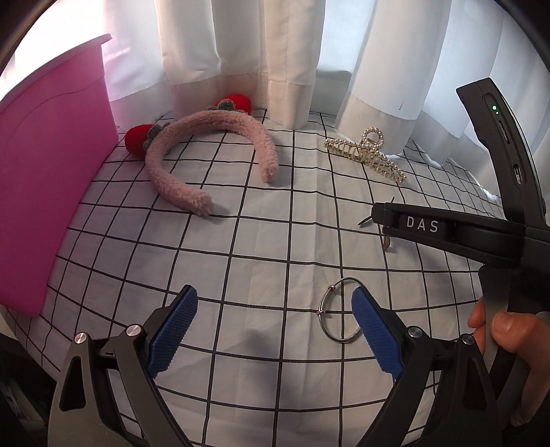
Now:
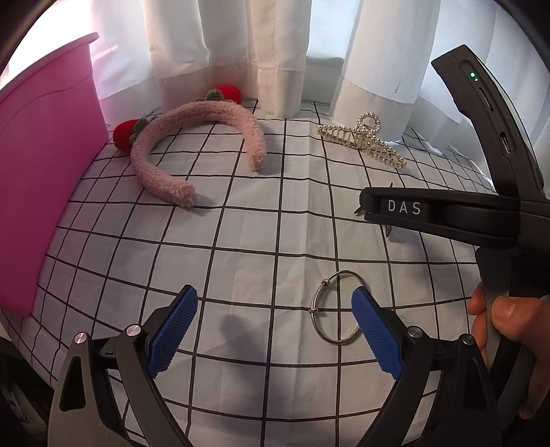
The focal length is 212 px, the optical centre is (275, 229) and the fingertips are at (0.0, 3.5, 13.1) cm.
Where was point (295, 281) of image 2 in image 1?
[305, 287]
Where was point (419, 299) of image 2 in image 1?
[414, 303]
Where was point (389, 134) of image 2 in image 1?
[391, 148]
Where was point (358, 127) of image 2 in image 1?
[363, 142]
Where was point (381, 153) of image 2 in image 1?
[383, 167]
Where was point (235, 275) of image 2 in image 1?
[251, 280]
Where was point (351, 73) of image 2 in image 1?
[359, 89]
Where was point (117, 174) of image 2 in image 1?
[130, 178]
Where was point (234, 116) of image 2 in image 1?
[246, 127]
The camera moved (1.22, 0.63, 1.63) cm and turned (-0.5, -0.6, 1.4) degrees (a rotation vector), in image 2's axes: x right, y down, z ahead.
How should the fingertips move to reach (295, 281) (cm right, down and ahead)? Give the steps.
Same point in image 1: (305, 287)
Lens distortion: small
With the camera's turn undone = (305, 287) rotated by (0.5, 0.6, -1.4) degrees = (309, 284)
Disparity in x = 309 − 295 = 14 px
Pixels from centre = 309 − 275 = 34 px
Depth = (focal length × move right − pixels from centre × move ahead) / disparity = (212 × 1.22 − 34 × 1.63) / 14 = (258.64 − 55.42) / 14 = 203.22 / 14 = 14.5 cm
Right of the camera = (x − centre x) × depth / focal length = (295 − 275) × 14.5 / 212 = 1.4 cm
Down from the camera = (y − centre y) × depth / focal length = (281 − 229) × 14.5 / 212 = 3.6 cm
From the fingertips = (right, down, depth) − fingertips = (1.4, 3.6, 14.5) − (0.0, 3.5, 13.1) = (1.4, 0.1, 1.4) cm
Would the fingertips close on that exact spot? maybe
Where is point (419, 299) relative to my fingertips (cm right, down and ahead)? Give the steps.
Same point in image 1: (414, 303)
Lens distortion: too large to triangulate
Estimated depth ≈ 14.0 cm
Right of the camera ≈ 12.1 cm
Down from the camera ≈ 5.9 cm
From the fingertips = (right, down, depth) − fingertips = (12.1, 5.9, 14.0) − (0.0, 3.5, 13.1) = (12.1, 2.4, 0.9) cm
Would the fingertips close on that exact spot? no
